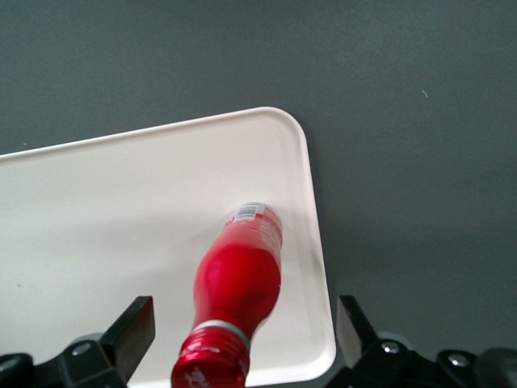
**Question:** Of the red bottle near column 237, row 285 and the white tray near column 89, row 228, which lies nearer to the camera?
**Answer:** The red bottle

